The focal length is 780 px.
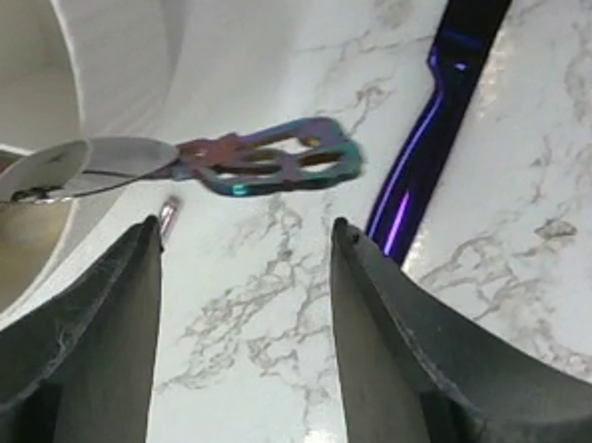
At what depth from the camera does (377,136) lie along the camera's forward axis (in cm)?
27.3

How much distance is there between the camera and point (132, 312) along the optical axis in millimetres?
114

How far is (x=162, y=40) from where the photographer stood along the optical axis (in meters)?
0.227

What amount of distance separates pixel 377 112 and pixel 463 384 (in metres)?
0.198

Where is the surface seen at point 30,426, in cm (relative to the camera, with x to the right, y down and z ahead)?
(-2.2, 1.7, 6.6)

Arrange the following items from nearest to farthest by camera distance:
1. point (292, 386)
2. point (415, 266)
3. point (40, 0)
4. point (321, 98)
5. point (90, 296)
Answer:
point (90, 296) → point (40, 0) → point (321, 98) → point (415, 266) → point (292, 386)

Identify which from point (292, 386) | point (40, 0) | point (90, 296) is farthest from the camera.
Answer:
point (292, 386)

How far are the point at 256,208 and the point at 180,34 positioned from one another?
7.0cm

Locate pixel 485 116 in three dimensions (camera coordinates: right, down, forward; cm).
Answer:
(6.4, -3.6, 26.4)

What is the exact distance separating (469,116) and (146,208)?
0.124 meters

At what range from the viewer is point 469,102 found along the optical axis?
25.9cm

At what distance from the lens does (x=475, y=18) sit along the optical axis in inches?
9.75

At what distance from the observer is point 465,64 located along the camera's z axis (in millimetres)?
253

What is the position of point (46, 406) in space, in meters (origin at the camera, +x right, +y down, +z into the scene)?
(-0.023, 0.017, 0.072)

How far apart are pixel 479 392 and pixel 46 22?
0.192m

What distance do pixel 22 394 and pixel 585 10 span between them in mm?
224

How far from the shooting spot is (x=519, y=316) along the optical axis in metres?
0.293

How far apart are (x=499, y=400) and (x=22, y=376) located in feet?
0.155

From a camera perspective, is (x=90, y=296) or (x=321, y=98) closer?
(x=90, y=296)

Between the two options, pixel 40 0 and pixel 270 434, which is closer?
pixel 40 0

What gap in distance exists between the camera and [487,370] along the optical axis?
8.4cm

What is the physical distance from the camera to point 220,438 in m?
0.336

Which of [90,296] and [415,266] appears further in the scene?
[415,266]
